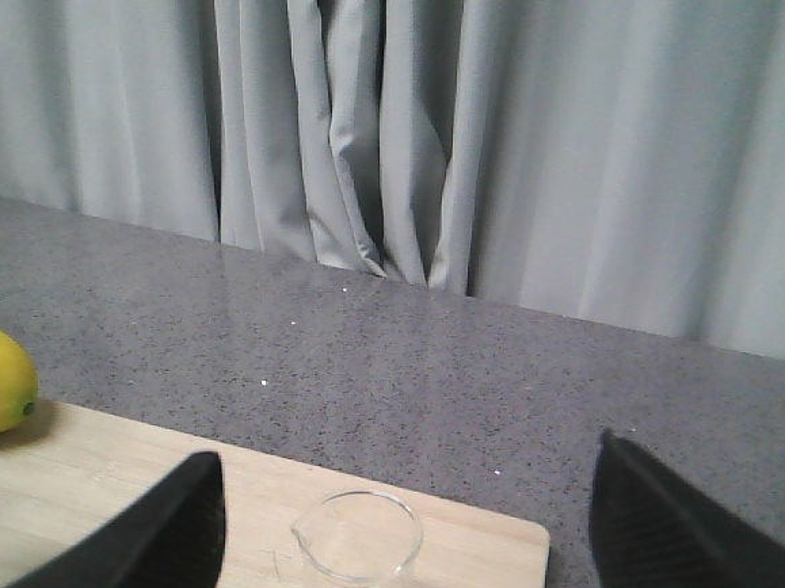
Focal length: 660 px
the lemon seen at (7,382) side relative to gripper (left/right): left
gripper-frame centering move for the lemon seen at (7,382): left by 22.0 centimetres; down by 9.5 centimetres
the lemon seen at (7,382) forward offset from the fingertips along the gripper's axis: 23.5 centimetres
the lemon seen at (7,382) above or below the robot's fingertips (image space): above
